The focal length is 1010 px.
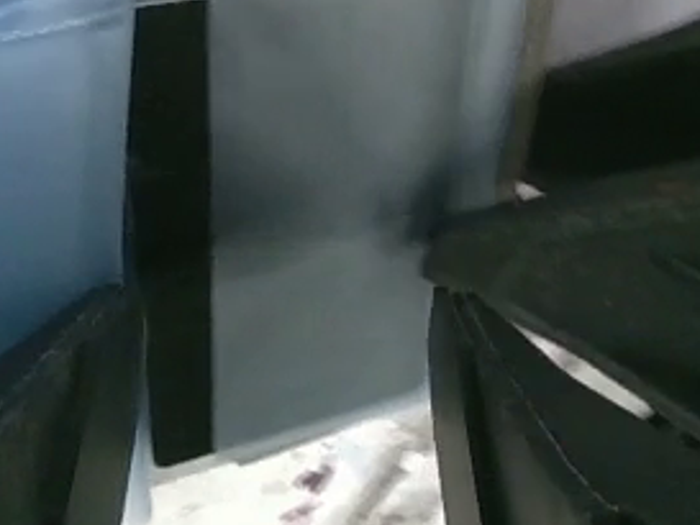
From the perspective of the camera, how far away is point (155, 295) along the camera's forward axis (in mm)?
156

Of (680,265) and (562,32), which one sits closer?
(680,265)

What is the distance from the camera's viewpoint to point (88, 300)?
0.14 meters

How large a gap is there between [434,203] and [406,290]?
0.69 inches

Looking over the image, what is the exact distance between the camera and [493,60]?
166 mm

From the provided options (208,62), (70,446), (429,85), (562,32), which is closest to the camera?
(70,446)

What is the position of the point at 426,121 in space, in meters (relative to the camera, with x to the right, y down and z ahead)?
(0.013, -0.023, 0.165)

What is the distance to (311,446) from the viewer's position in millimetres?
222

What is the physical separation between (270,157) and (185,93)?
1.9 centimetres

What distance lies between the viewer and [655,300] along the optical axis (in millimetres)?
156

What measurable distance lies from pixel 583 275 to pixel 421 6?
1.91 inches

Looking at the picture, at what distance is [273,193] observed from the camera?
0.514 ft

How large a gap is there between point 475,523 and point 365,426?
0.11 m

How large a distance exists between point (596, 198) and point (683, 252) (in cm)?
1.5

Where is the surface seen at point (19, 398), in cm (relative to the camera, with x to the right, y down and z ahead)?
(-3.2, 1.3, 9.9)

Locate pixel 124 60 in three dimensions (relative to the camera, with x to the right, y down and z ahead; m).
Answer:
(-0.030, -0.027, 0.132)

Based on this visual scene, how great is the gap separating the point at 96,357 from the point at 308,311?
0.183 ft

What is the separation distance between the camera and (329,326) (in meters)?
0.18

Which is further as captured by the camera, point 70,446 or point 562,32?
point 562,32

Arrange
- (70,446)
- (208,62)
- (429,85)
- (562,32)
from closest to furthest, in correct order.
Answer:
1. (70,446)
2. (208,62)
3. (429,85)
4. (562,32)

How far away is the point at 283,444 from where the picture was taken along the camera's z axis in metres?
0.20

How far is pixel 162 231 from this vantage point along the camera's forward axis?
15.0cm
